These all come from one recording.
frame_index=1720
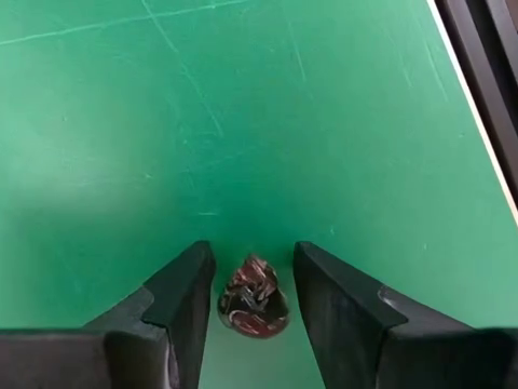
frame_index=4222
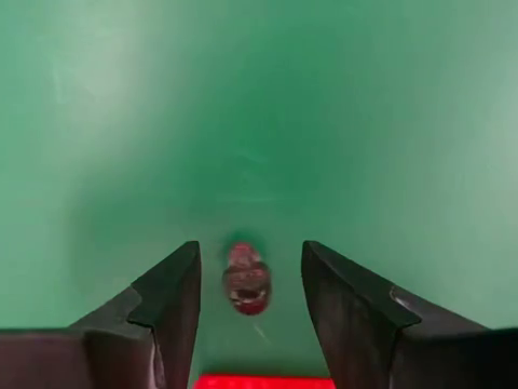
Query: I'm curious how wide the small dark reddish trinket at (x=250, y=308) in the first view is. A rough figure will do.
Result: About 2 cm.
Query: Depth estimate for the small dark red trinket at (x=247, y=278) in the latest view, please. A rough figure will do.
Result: About 11 cm.
